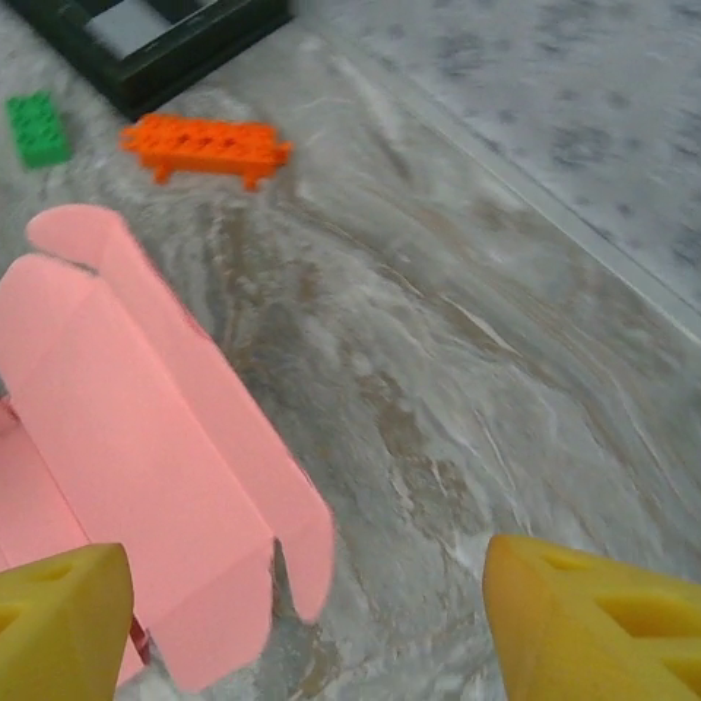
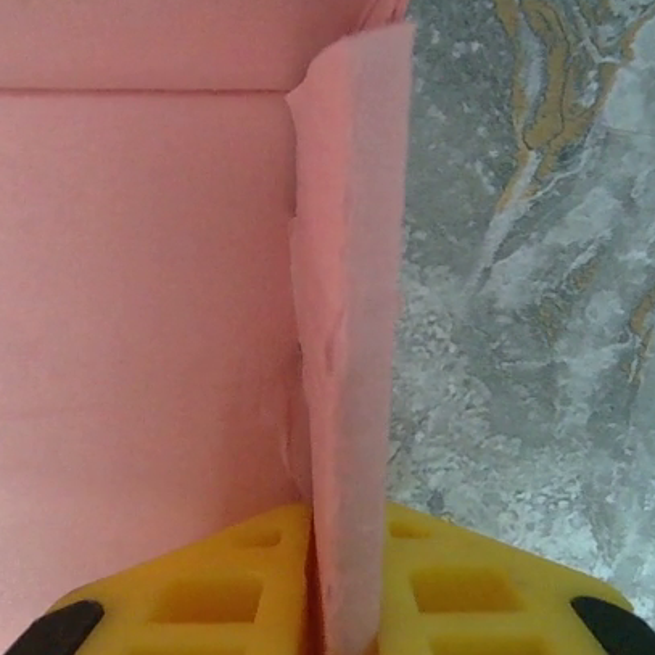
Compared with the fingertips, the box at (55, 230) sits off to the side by four centimetres left.
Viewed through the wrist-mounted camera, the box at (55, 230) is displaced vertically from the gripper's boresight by four centimetres up.
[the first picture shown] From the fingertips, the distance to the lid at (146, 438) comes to eighteen centimetres.
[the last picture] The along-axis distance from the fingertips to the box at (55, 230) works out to one centimetre.
